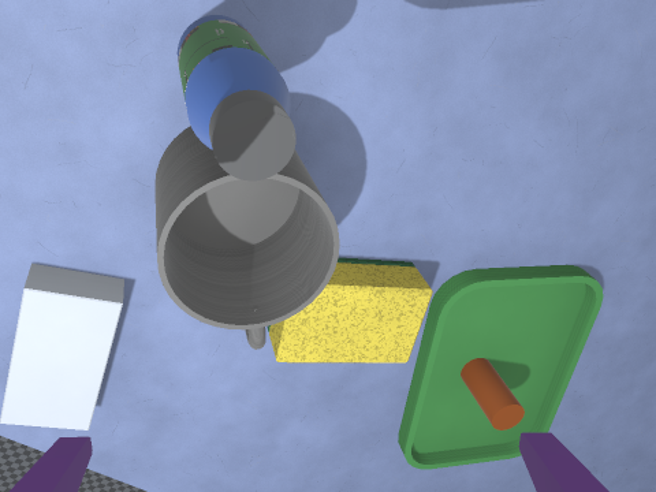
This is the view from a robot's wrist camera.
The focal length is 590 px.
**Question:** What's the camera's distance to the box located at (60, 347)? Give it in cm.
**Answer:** 34.9

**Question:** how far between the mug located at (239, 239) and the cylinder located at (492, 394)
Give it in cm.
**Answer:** 23.0

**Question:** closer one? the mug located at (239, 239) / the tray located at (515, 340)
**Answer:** mug

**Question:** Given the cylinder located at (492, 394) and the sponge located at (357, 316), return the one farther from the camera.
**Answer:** cylinder

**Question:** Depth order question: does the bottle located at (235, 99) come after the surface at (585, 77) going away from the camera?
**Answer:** No

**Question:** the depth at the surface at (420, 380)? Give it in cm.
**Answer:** 46.7

